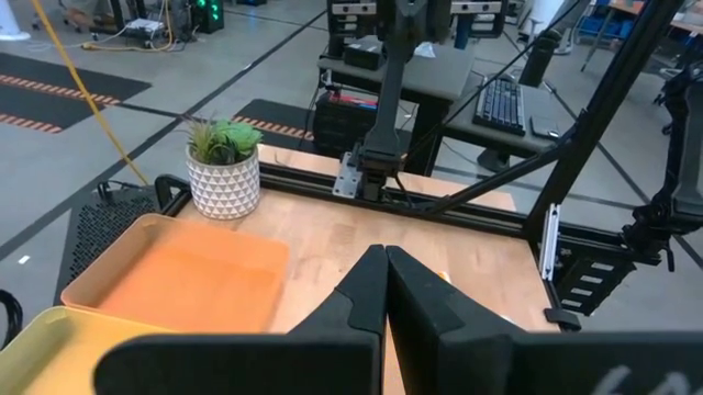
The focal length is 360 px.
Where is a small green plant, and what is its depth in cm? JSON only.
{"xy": [223, 140], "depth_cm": 62.6}
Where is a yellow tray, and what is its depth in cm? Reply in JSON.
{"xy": [49, 358], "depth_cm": 44.1}
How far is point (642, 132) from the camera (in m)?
3.76
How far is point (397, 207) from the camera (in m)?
0.78
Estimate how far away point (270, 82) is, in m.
3.40
